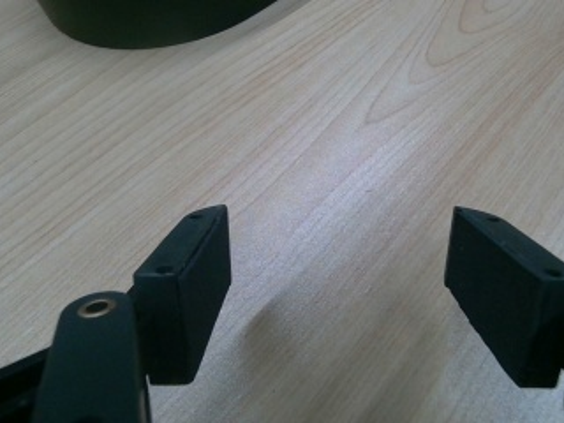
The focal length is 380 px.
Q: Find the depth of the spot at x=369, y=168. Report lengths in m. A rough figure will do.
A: Roughly 0.14 m.
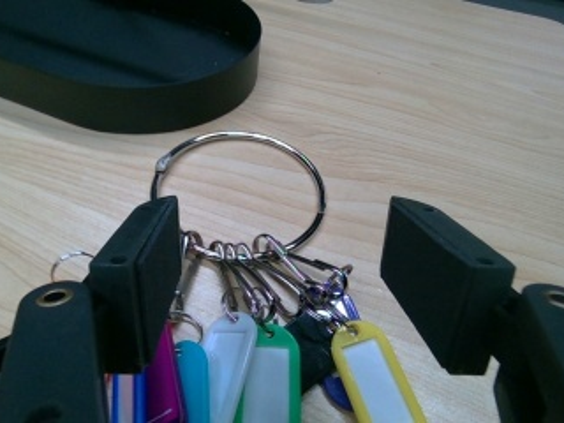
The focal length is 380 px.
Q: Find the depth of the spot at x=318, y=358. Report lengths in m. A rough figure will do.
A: Roughly 0.13 m.
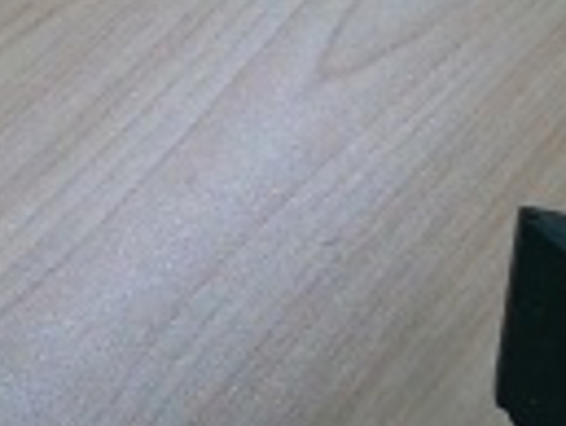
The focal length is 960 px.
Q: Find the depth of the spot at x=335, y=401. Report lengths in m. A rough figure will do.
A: Roughly 0.13 m.
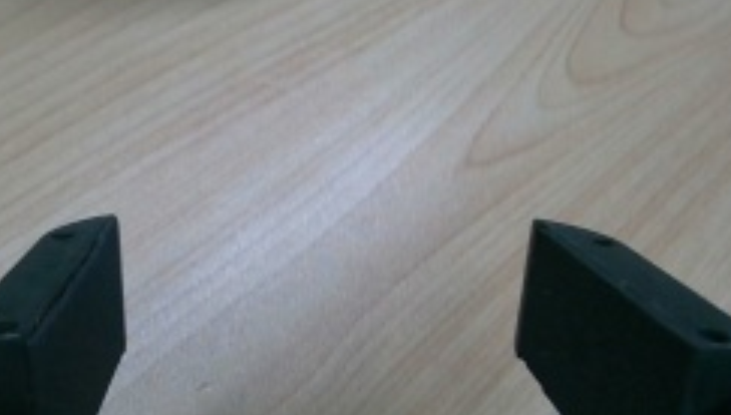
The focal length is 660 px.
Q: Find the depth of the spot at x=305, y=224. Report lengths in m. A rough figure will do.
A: Roughly 0.15 m.
